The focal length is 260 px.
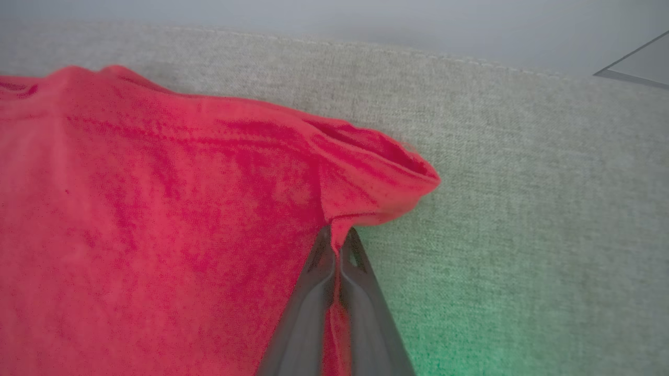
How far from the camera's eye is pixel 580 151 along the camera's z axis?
0.133m

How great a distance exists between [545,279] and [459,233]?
4.4 centimetres

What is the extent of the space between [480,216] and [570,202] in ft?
0.160

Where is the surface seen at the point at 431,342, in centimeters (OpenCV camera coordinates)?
(4.3, 6.9, 11.2)

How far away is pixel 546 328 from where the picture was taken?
0.113 m

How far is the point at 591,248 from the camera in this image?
0.392ft

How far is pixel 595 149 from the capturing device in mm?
133

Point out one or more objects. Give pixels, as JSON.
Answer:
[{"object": "garment", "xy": [130, 209]}]

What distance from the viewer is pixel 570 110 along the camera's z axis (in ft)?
0.446

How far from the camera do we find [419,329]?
11.3 centimetres

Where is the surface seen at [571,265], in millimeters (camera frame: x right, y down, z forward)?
(113, 37, 118)

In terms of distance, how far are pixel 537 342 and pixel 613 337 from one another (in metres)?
0.040

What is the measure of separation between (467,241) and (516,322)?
0.133 feet

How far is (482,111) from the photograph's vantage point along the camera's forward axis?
0.136 metres

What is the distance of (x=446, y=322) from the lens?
0.114 meters
